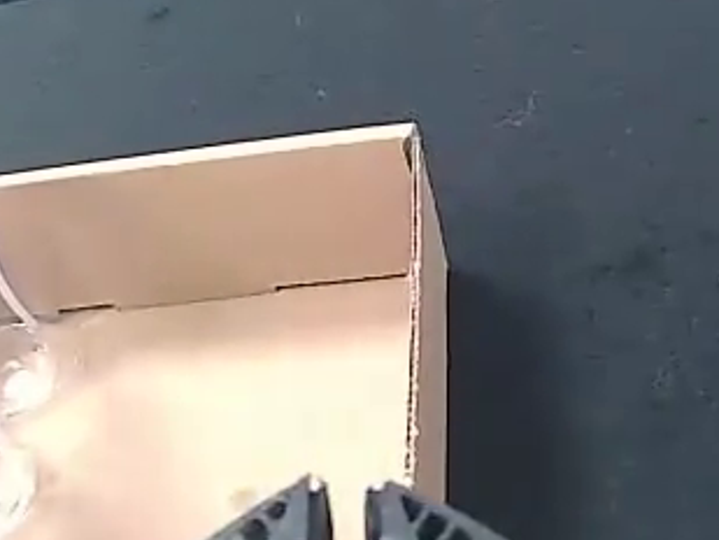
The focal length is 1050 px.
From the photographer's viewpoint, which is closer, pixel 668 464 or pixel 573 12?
pixel 668 464

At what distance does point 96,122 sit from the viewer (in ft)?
1.264

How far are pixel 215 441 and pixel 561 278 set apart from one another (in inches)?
4.01

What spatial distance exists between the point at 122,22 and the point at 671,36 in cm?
20.9

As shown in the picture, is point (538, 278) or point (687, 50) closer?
point (538, 278)

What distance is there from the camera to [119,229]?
0.952ft

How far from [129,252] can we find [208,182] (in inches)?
1.48

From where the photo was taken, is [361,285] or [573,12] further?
[573,12]

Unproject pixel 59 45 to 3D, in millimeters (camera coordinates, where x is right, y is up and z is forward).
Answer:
(-115, 86, 425)

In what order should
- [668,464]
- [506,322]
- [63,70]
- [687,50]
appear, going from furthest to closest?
[63,70], [687,50], [506,322], [668,464]

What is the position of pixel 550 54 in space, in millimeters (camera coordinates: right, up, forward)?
(62, 70, 348)

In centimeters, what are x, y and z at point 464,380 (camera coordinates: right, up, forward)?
(2.7, -2.8, 27.0)

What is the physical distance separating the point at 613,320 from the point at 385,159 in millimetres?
72

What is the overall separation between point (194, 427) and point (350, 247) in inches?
2.48

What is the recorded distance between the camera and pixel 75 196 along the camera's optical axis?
0.931ft

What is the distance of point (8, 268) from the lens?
12.02 inches

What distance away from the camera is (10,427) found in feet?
0.965

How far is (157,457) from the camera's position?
0.274 m

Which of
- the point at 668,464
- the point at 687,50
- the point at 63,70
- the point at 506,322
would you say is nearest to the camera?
the point at 668,464

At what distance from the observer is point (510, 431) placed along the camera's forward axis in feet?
0.840

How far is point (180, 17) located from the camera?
0.416m

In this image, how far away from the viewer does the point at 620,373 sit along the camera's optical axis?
25.9 centimetres
